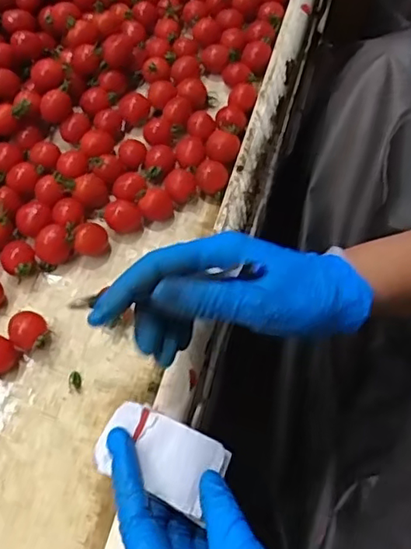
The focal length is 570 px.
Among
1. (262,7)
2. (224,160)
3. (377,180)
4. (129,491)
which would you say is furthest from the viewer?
(262,7)

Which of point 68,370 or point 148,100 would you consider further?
point 148,100

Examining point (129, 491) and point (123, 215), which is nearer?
point (129, 491)

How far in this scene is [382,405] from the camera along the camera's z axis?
1.431 feet

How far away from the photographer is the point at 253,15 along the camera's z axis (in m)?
0.558

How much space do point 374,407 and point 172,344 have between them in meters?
0.170

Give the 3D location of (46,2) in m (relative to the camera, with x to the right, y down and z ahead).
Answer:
(-0.165, -0.281, 0.554)

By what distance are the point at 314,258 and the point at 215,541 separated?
16.3 cm

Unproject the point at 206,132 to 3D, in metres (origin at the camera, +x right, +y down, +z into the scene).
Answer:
(0.001, -0.127, 0.495)

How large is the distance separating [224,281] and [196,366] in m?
0.108

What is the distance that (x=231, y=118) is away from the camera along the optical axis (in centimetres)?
50.0

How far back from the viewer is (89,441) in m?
0.418

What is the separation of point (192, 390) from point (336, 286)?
0.450 ft

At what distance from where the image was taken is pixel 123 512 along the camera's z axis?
315mm

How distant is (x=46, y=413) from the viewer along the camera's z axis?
423mm

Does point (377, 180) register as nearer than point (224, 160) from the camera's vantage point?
Yes

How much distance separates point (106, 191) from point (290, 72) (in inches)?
8.12

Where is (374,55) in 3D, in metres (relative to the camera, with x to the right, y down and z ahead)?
(0.141, -0.183, 0.461)

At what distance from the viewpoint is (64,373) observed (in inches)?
17.09

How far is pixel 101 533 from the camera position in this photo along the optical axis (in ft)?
1.296

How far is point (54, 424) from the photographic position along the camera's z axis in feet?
1.380

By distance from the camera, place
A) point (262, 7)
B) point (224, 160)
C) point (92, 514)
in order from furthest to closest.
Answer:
point (262, 7)
point (224, 160)
point (92, 514)

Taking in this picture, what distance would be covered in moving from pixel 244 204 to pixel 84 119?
0.170m
